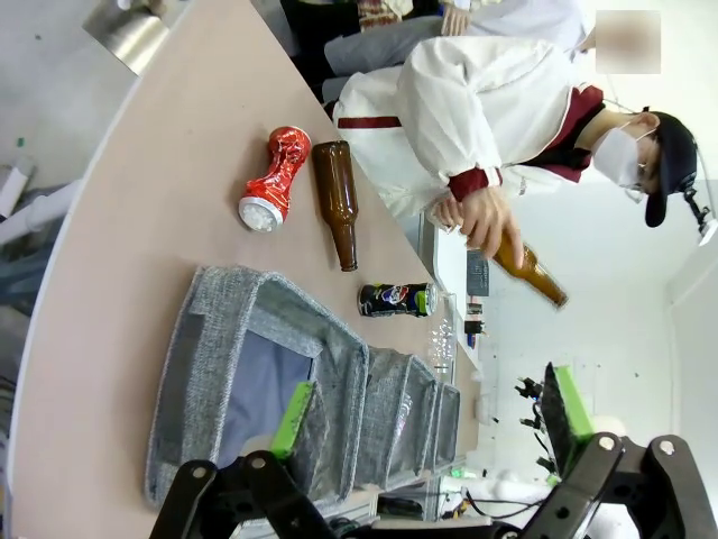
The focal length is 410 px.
Q1. How much distance separates the camera from the black can at [396, 299]?
A1. About 686mm

Q2. Can you tell how far the red can at [274, 176] is from the camera?
A2. About 428mm

Q3. depth of the surface at [91, 166]
A3. About 262mm

Q4. What's the z-distance of the surface at [508, 146] from the camera?
A4. About 800mm

